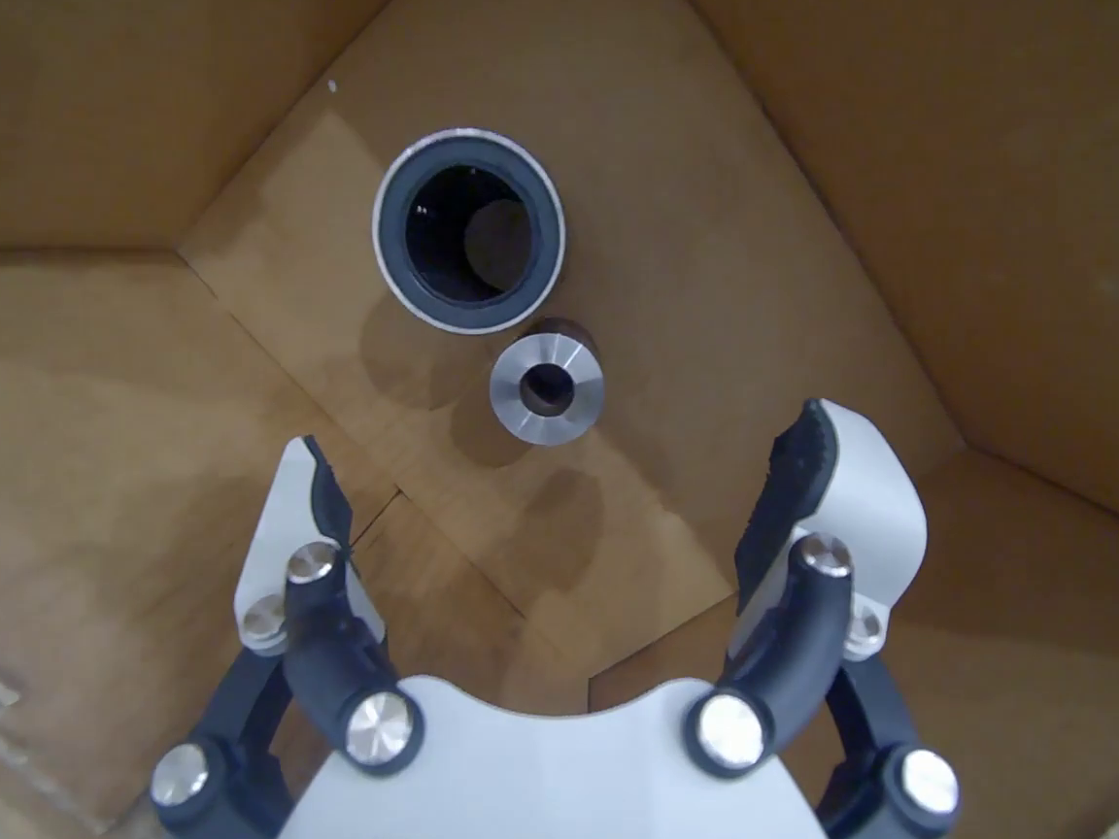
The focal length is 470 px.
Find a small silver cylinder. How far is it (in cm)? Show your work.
Pixel: (545, 385)
Opposite edges: (503, 425), (595, 349)
Size in pixels = √((595 - 503)² + (425 - 349)²) = 119 px
Real size ≈ 3.9 cm
Depth = focal length · real size / size in pixels = 470 · 3.9 / 119 = 15.4 cm
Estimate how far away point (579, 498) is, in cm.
21.4
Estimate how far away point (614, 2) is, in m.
0.156
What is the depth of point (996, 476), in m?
0.176
